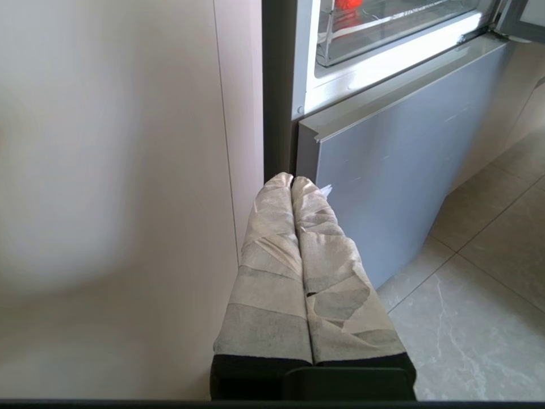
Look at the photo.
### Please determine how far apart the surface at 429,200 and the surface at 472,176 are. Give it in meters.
0.782 m.

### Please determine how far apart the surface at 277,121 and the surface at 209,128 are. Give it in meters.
0.128 m.

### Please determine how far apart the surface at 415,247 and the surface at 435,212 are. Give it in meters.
0.141 m.

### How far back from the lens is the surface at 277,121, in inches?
22.5 in.

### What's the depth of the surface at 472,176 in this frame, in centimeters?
165.8 cm.

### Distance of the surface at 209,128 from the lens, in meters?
0.486 m.

